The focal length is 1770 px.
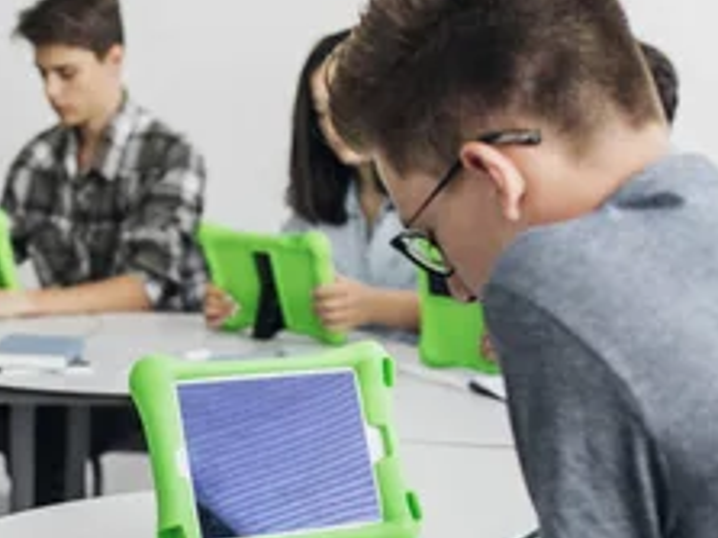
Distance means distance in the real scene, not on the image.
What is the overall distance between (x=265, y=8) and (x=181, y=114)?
36 cm

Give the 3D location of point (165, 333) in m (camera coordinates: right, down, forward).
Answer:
(-0.37, 0.12, 3.42)

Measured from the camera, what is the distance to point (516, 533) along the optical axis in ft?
6.84

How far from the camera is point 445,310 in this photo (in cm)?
306

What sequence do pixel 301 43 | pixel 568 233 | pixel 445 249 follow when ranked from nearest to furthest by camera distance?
1. pixel 568 233
2. pixel 445 249
3. pixel 301 43

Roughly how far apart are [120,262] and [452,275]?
2.37 meters

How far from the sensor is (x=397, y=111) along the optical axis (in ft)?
4.76

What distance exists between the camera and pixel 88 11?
12.2 ft

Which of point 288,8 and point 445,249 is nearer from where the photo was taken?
point 445,249

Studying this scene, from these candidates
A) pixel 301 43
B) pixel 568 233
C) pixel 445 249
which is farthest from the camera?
pixel 301 43

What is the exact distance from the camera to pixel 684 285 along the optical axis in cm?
124

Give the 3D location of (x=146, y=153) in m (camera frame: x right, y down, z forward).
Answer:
(-0.46, -0.25, 3.83)

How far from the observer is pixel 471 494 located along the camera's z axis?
2.27m

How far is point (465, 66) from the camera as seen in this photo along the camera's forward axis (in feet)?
4.64

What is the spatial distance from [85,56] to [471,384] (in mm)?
1280

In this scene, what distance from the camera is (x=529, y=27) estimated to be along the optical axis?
1.40 metres

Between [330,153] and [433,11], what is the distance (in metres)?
2.13

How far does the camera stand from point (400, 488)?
1984 mm

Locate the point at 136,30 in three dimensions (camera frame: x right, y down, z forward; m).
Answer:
(-0.58, -0.63, 4.65)

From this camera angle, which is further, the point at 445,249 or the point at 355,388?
the point at 355,388

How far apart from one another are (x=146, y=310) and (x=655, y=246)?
2.56 meters

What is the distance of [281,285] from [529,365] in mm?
2078
